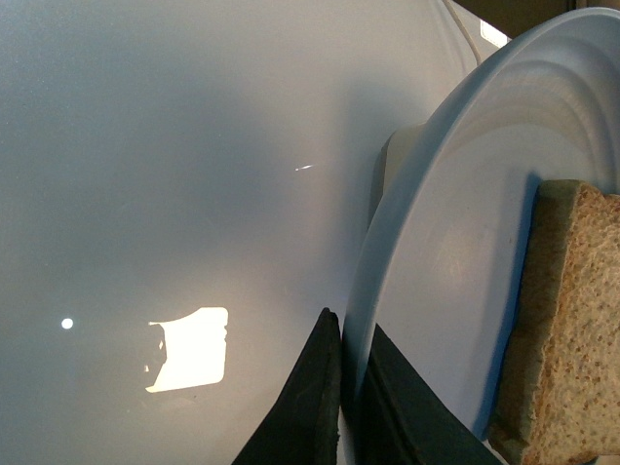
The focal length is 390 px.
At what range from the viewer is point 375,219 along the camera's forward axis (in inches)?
3.44

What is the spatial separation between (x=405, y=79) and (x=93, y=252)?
39.1cm

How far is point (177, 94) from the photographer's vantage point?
35.2 centimetres

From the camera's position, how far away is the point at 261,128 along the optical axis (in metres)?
0.397

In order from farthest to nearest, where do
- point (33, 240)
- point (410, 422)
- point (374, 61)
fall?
point (374, 61)
point (33, 240)
point (410, 422)

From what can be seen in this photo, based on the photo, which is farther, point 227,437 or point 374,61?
point 374,61

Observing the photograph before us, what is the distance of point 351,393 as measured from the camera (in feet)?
0.269

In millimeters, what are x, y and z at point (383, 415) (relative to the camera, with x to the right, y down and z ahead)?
(13, 32, 67)

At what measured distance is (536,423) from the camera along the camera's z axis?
139mm

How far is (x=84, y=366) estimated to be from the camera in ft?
0.988

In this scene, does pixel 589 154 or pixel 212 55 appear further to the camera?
pixel 212 55

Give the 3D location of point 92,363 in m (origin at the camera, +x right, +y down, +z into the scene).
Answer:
(-0.173, 0.104, 0.304)

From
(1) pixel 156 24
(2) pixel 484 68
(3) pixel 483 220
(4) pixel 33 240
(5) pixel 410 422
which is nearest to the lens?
(5) pixel 410 422

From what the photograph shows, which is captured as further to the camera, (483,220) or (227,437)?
(227,437)

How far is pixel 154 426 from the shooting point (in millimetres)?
326

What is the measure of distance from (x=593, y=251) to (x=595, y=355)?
0.042 meters

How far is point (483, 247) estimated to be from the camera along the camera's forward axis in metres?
0.137

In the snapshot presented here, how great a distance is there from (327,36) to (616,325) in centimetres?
39.4

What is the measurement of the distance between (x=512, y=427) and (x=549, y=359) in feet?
0.098

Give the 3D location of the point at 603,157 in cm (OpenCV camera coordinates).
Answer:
(12.4, -3.2, 16.3)

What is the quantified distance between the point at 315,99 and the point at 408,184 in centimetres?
36.9

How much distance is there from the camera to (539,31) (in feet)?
0.335
